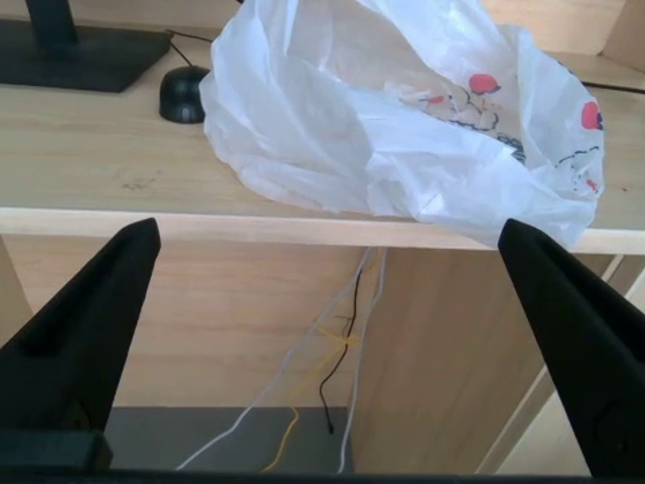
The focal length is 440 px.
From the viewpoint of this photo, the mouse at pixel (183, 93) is 36cm away.
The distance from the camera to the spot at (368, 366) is 95cm.
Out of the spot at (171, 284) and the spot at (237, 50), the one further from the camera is the spot at (171, 284).
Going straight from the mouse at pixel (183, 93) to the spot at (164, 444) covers 97cm.
